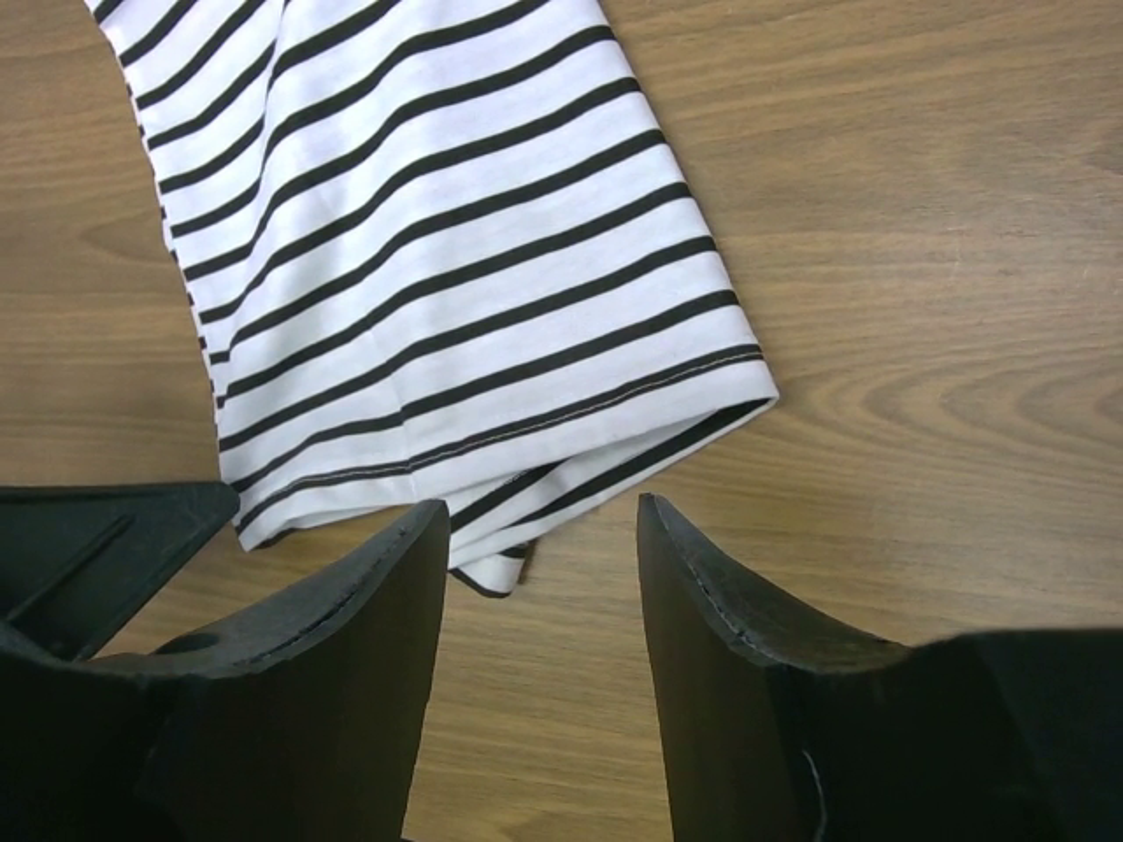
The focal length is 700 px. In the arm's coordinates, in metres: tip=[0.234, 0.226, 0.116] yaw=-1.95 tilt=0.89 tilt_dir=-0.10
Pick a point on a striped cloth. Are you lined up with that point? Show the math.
Striped cloth: at (462, 297)
Spot straight below the gripper: (636, 476)
Offset right in the picture ≈ -0.055 m
Offset up in the picture ≈ 0.060 m
Picture right, in the arm's axes = (cos(yaw), sin(yaw)) = (cos(-1.95), sin(-1.95)) = (-0.370, -0.929)
Picture up, in the arm's axes = (-sin(yaw), cos(yaw)) = (0.929, -0.370)
Move = offset right × picture right + offset up × picture up = -0.055 × (-0.370, -0.929) + 0.060 × (0.929, -0.370) = (0.076, 0.029) m
Goal = tip + move = (0.234, 0.226) + (0.076, 0.029) = (0.310, 0.255) m
Length of the move = √(0.076² + 0.029²) = 0.081 m
Lined up (within 0.02 m)? 0.081 ≥ 0.02, so no
